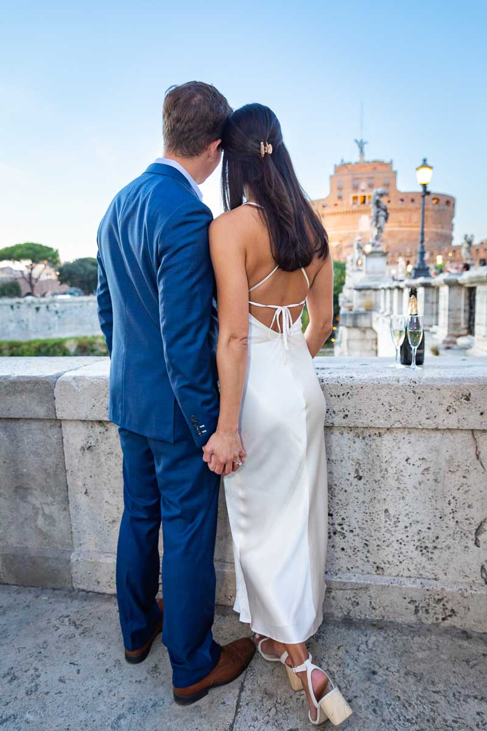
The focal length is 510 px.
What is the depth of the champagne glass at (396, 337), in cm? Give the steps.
Edge pixels: (398, 315), (398, 365)
Actual span ≈ 21.3 cm
Span in pixels = 365 - 315 = 50 px
Depth = focal length * actual span / span in pixels = 510 * 21.3 / 50 = 217.3 cm
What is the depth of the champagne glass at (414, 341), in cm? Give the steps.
Edge pixels: (414, 315), (414, 368)
Actual span ≈ 21.2 cm
Span in pixels = 368 - 315 = 53 px
Depth = focal length * actual span / span in pixels = 510 * 21.2 / 53 = 204.0 cm
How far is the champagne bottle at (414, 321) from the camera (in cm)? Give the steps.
Edge pixels: (411, 287), (411, 364)
Actual span ≈ 32.1 cm
Span in pixels = 364 - 287 = 77 px
Depth = focal length * actual span / span in pixels = 510 * 32.1 / 77 = 212.6 cm
